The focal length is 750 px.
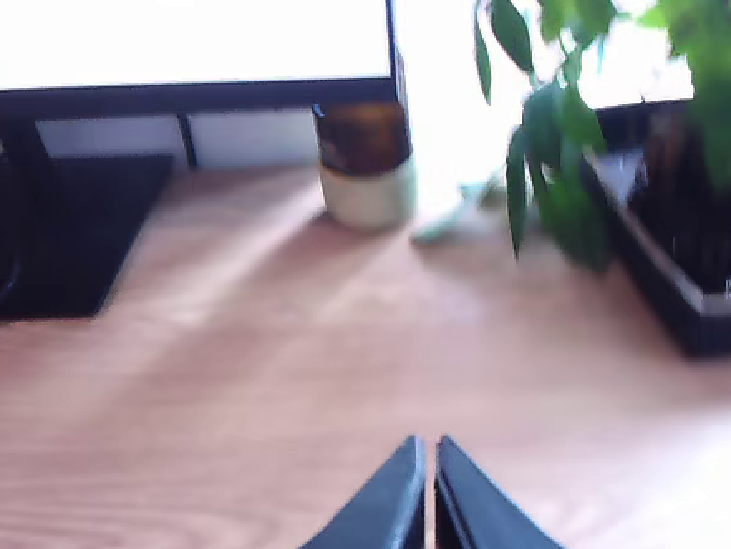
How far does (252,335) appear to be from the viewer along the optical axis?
418mm

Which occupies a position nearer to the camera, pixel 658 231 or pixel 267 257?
pixel 658 231

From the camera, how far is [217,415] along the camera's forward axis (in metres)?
0.375

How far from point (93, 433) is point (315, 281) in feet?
0.486

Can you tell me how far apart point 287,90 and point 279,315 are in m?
0.124

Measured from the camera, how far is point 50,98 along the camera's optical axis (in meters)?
0.405

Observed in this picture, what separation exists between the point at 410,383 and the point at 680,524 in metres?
0.141

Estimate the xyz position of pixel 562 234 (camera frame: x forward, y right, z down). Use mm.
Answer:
(439, 117, -24)

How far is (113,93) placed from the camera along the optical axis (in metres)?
0.402

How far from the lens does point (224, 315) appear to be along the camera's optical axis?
43.6cm

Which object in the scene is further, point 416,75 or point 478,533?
point 416,75

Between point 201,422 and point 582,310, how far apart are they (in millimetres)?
209

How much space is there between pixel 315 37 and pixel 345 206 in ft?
0.416

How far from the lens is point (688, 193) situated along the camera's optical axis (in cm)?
40.6

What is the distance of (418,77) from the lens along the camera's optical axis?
542mm

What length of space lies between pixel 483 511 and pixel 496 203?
1.351 feet

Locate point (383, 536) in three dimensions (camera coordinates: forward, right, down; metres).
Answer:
(0.093, 0.002, 0.033)

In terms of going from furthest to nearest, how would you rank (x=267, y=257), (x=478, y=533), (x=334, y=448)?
(x=267, y=257), (x=334, y=448), (x=478, y=533)

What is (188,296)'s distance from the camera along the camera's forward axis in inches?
17.84

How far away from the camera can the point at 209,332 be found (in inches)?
16.73

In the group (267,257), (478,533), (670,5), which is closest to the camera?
(478,533)

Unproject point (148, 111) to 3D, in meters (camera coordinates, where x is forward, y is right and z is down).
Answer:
(0.406, -0.113, -0.085)

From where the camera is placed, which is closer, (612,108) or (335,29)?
(335,29)
